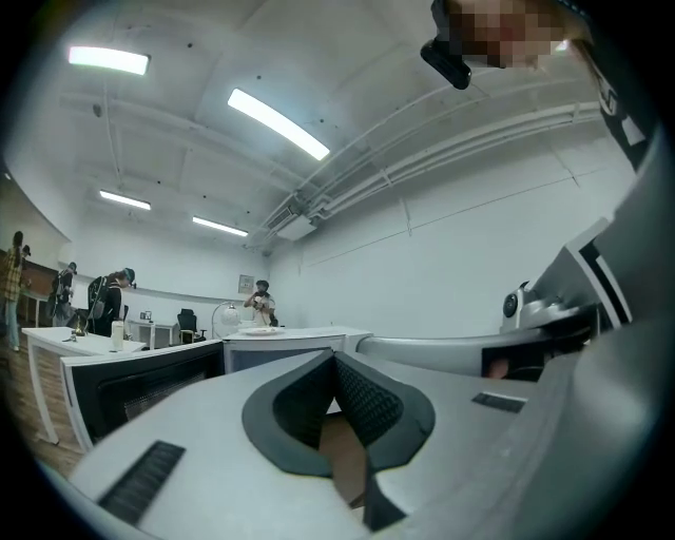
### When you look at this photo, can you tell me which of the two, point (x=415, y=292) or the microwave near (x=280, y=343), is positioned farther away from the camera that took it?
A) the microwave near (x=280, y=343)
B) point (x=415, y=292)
B)

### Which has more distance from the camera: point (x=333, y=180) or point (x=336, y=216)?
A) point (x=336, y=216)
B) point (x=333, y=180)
A)

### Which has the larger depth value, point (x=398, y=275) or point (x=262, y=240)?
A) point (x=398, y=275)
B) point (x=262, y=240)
B)

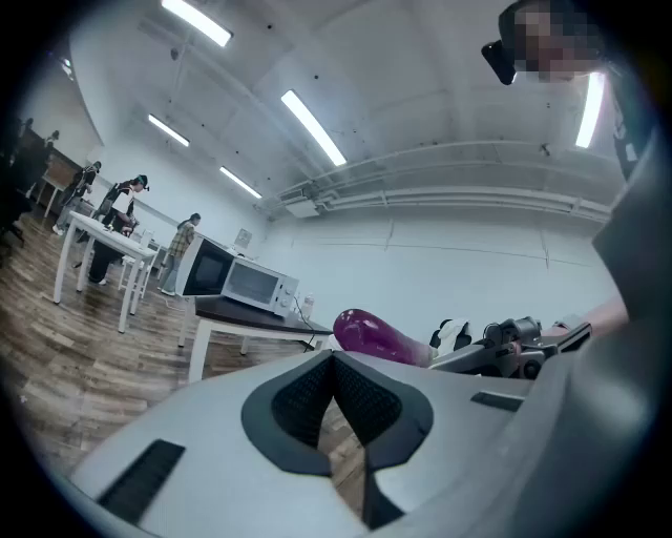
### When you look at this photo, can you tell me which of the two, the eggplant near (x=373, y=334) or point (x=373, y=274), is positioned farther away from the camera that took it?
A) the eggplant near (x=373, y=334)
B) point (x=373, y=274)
B)

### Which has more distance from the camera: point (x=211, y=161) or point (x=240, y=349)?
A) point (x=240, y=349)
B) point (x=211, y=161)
B)

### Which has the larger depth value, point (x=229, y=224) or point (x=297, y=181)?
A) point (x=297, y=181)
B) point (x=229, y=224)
B)

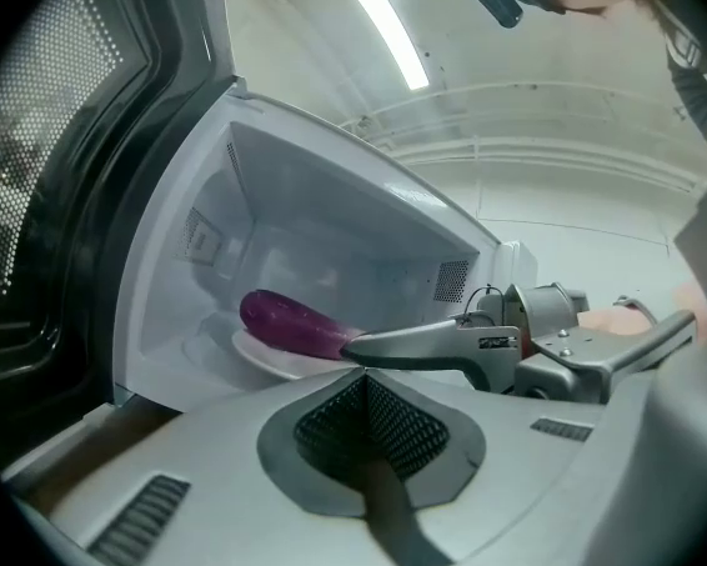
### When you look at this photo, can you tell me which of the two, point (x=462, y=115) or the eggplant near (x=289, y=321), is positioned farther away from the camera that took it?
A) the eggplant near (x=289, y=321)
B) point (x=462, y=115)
B)

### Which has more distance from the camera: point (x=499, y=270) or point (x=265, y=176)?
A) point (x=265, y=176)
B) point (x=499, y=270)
B)

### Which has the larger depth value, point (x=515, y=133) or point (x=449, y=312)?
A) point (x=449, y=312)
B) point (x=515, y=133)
B)

